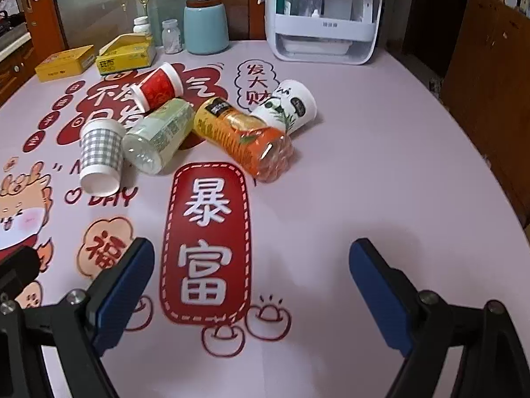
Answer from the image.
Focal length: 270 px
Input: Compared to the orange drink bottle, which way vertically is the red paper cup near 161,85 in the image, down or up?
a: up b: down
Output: a
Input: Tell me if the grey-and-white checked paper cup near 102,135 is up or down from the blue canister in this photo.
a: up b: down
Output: b
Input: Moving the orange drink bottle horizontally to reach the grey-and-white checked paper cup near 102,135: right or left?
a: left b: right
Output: a
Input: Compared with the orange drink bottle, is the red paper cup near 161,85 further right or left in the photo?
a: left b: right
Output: a
